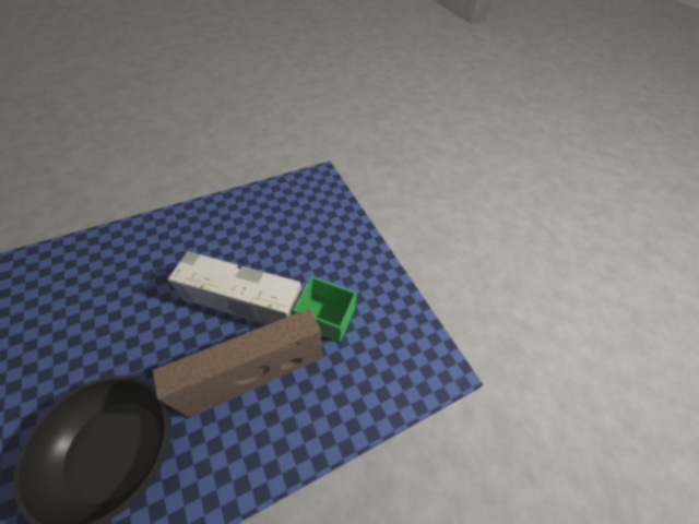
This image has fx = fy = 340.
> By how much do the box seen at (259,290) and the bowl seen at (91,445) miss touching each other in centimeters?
about 14 cm
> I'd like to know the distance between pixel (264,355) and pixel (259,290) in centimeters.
about 12 cm
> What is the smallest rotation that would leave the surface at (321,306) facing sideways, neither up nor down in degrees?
about 90°
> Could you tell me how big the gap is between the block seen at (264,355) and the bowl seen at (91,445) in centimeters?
about 1 cm
